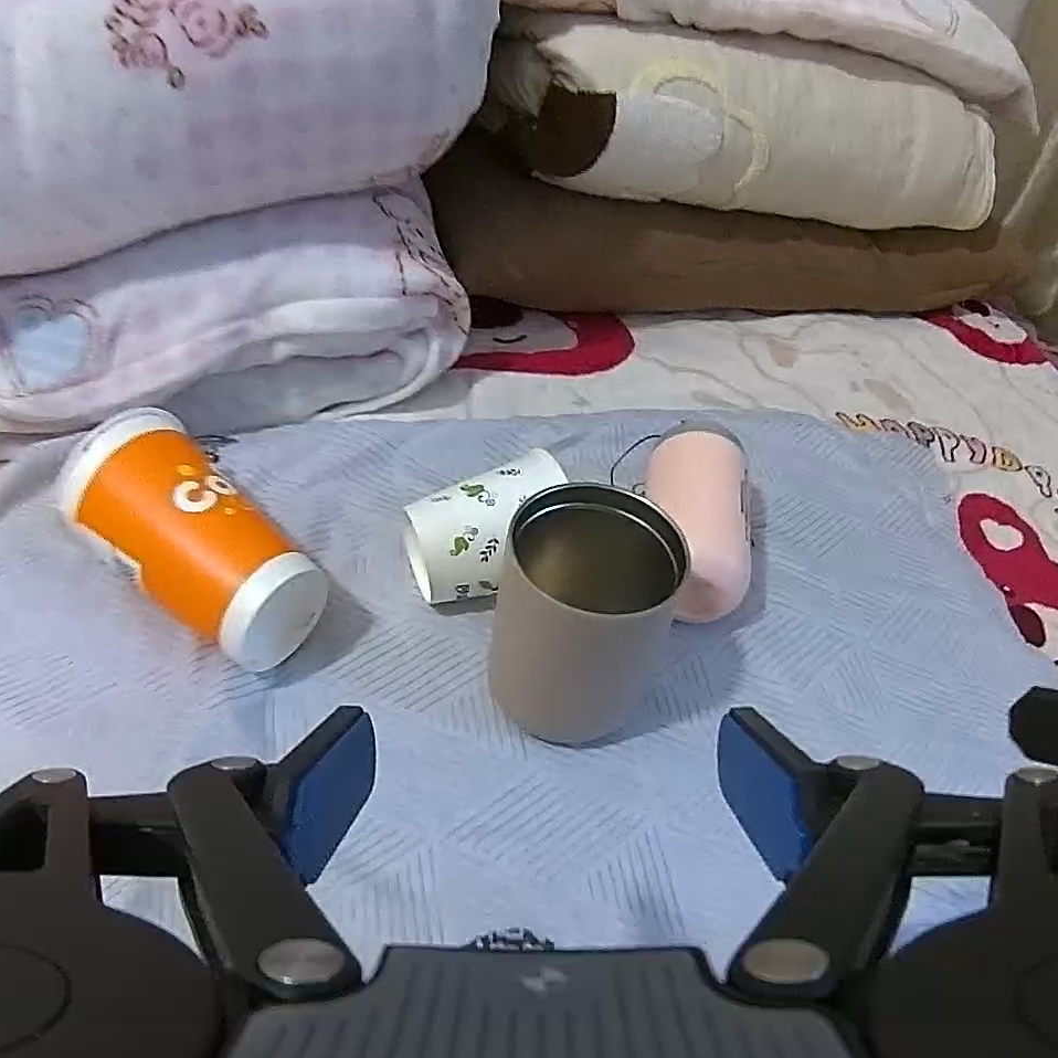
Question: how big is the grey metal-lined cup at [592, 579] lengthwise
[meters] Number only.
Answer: 0.118

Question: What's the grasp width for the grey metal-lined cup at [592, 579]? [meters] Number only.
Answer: 0.070

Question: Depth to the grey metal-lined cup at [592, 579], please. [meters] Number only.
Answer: 0.356

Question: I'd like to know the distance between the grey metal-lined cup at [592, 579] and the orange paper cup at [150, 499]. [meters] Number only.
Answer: 0.211

